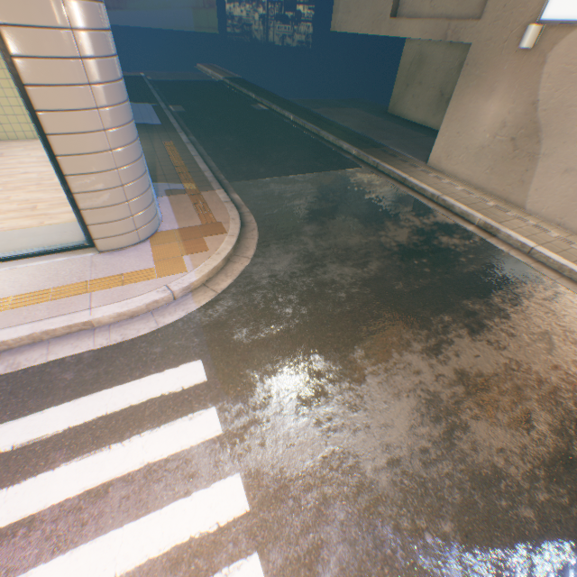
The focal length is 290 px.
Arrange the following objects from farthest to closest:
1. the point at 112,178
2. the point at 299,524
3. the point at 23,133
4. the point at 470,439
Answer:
the point at 23,133 > the point at 112,178 > the point at 470,439 > the point at 299,524

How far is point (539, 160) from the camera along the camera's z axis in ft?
23.9

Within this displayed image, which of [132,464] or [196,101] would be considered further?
[196,101]

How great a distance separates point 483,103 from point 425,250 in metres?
5.24

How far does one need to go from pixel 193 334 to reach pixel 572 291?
7144mm

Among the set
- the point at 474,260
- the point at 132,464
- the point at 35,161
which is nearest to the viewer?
the point at 132,464

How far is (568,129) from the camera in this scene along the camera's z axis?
21.9 ft

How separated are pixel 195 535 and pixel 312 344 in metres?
2.50

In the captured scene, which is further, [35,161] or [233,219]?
[35,161]

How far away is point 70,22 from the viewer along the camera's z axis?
3473 mm

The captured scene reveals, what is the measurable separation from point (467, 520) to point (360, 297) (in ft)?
10.4

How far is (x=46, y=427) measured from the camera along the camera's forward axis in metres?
3.21

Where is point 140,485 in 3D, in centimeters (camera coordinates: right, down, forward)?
(-148, 196, 287)

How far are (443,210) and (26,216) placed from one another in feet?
32.7

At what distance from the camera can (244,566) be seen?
2492mm

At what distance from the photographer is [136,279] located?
189 inches

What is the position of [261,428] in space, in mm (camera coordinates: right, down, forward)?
(-320, 1631, 3355)

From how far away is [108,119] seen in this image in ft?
13.9

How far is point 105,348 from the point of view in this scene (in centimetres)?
402

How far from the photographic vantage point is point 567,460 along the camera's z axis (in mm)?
3318

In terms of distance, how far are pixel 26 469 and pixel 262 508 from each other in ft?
7.93

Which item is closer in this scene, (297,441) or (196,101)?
(297,441)

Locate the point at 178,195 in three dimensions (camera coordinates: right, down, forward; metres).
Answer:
(-2.76, -2.33, 7.20)
